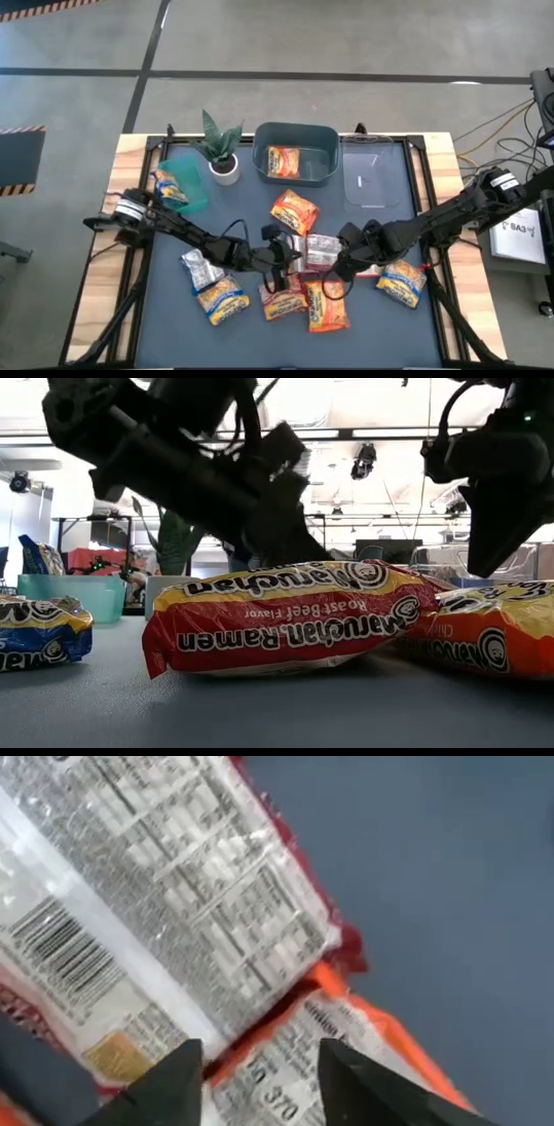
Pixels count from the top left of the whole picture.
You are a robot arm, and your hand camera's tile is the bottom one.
Give the along-axis distance from the fingertip plane to the orange packet at pixel 304,1103.
16 millimetres
Need to know: does aligning with the orange packet at pixel 304,1103 require a leftward move of the jaws? Answer yes or no.
no
